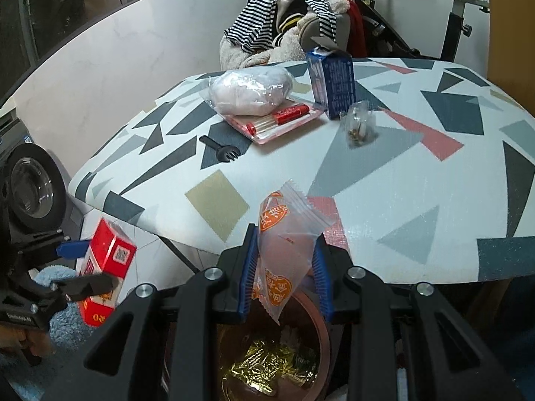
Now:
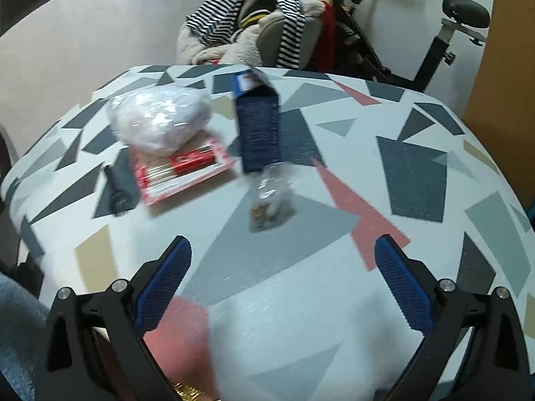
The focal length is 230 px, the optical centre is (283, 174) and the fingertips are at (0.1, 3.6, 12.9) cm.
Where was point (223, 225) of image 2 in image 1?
[328, 148]
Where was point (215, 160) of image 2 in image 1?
[308, 111]
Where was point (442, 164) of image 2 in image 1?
[475, 104]
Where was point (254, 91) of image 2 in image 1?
[332, 54]
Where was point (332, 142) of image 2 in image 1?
[389, 96]
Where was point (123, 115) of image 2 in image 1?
[222, 88]
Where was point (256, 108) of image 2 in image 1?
[336, 66]
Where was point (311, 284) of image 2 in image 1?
[404, 171]
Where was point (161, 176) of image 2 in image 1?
[267, 125]
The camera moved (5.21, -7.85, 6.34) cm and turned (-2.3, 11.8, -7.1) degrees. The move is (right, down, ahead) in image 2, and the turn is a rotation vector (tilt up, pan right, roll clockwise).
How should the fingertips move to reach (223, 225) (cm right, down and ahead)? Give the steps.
Match in image 1: (328, 148)
Lens distortion: small
Corrected for the turn = (328, 148) rotated by (2.3, -11.8, 7.1) degrees = (284, 142)
Shift in y = 142 - 225 = -83 px
Pixels from centre = 142 - 174 = -32 px
Depth = (focal length × move down - pixels from centre × move ahead) / shift = (230 × (-7.85) - (-32) × 6.34) / (-83) = (-1805.5 - (-202.88)) / (-83) = -1602.62 / (-83) = 19.3 cm
Right of the camera ≈ -5.3 cm
Down from the camera ≈ 4.5 cm
From the fingertips = (right, down, depth) - fingertips = (-5.3, 4.5, 19.3) - (0.1, 3.6, 12.9) = (-5.4, 0.9, 6.4) cm
Between the fingers? no
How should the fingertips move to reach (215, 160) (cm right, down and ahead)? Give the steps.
Match in image 1: (308, 111)
Lens distortion: small
Corrected for the turn = (308, 111) rotated by (2.3, -11.8, 7.1) degrees = (269, 102)
Shift in y = 102 - 160 = -58 px
Pixels from centre = 102 - 174 = -72 px
Depth = (focal length × move down - pixels from centre × move ahead) / shift = (230 × (-7.85) - (-72) × 6.34) / (-58) = (-1805.5 - (-456.48)) / (-58) = -1349.02 / (-58) = 23.3 cm
Right of the camera ≈ -7.2 cm
Down from the camera ≈ -1.4 cm
From the fingertips = (right, down, depth) - fingertips = (-7.2, -1.4, 23.3) - (0.1, 3.6, 12.9) = (-7.3, -5.0, 10.4) cm
Between the fingers? no
